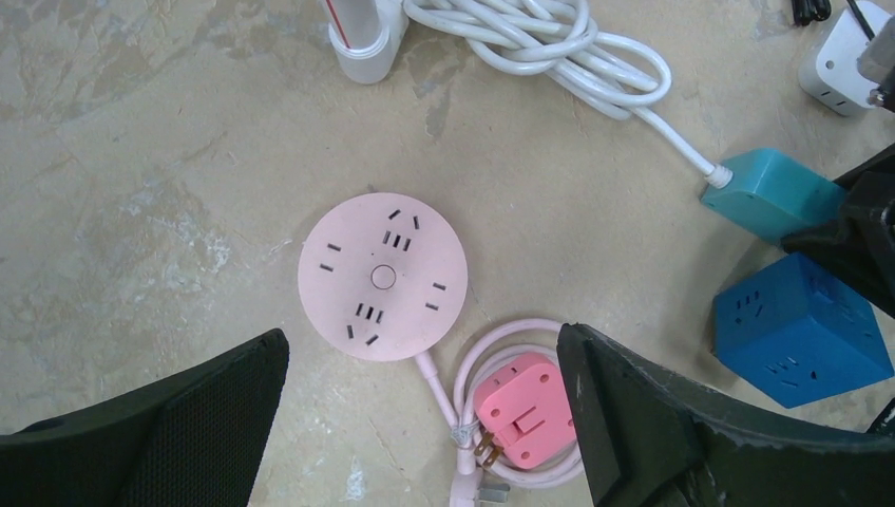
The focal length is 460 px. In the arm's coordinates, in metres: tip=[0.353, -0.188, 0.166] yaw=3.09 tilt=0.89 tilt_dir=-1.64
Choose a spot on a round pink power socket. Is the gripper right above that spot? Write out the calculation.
Round pink power socket: pixel (383, 275)
Spot straight below the gripper: (433, 308)
Gap right in the image: about -0.029 m
Gap up in the image: about 0.020 m
Image right, in the arm's axes = (cos(yaw), sin(yaw)) = (cos(3.09), sin(3.09)) = (-0.999, 0.052)
Image up, in the arm's axes = (-sin(yaw), cos(yaw)) = (-0.052, -0.999)
Move = gap right * image right + gap up * image up = -0.029 * (-0.999, 0.052) + 0.020 * (-0.052, -0.999) = (0.028, -0.021) m
New position = tip + move = (0.353, -0.188) + (0.028, -0.021) = (0.381, -0.209) m
Distance to move = sqrt(0.028^2 + (-0.021)^2) = 0.035 m
Lined up (within 0.02 m)? 0.035 >= 0.02, so no
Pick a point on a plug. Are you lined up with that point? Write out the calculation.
Plug: pixel (520, 401)
Spot straight below the gripper: (433, 308)
Gap right in the image: about 0.053 m
Gap up in the image: about -0.057 m
Image right, in the arm's axes = (cos(yaw), sin(yaw)) = (cos(3.09), sin(3.09)) = (-0.999, 0.052)
Image up, in the arm's axes = (-sin(yaw), cos(yaw)) = (-0.052, -0.999)
Move = gap right * image right + gap up * image up = 0.053 * (-0.999, 0.052) + (-0.057) * (-0.052, -0.999) = (-0.050, 0.060) m
New position = tip + move = (0.353, -0.188) + (-0.050, 0.060) = (0.303, -0.128) m
Distance to move = sqrt((-0.050)^2 + 0.060^2) = 0.078 m
Lined up (within 0.02 m)? 0.078 >= 0.02, so no
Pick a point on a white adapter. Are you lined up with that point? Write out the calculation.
White adapter: pixel (831, 79)
Spot straight below the gripper: (433, 308)
Gap right in the image: about 0.267 m
Gap up in the image: about 0.152 m
Image right, in the arm's axes = (cos(yaw), sin(yaw)) = (cos(3.09), sin(3.09)) = (-0.999, 0.052)
Image up, in the arm's axes = (-sin(yaw), cos(yaw)) = (-0.052, -0.999)
Move = gap right * image right + gap up * image up = 0.267 * (-0.999, 0.052) + 0.152 * (-0.052, -0.999) = (-0.275, -0.138) m
New position = tip + move = (0.353, -0.188) + (-0.275, -0.138) = (0.078, -0.326) m
Distance to move = sqrt((-0.275)^2 + (-0.138)^2) = 0.308 m
Lined up (within 0.02 m)? 0.308 >= 0.02, so no
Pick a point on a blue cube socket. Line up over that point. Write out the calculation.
Blue cube socket: pixel (800, 343)
Spot straight below the gripper: (433, 308)
Gap right in the image: about 0.199 m
Gap up in the image: about -0.017 m
Image right, in the arm's axes = (cos(yaw), sin(yaw)) = (cos(3.09), sin(3.09)) = (-0.999, 0.052)
Image up, in the arm's axes = (-sin(yaw), cos(yaw)) = (-0.052, -0.999)
Move = gap right * image right + gap up * image up = 0.199 * (-0.999, 0.052) + (-0.017) * (-0.052, -0.999) = (-0.198, 0.027) m
New position = tip + move = (0.353, -0.188) + (-0.198, 0.027) = (0.155, -0.161) m
Distance to move = sqrt((-0.198)^2 + 0.027^2) = 0.200 m
Lined up to begin with (within 0.02 m)? 0.200 >= 0.02, so no
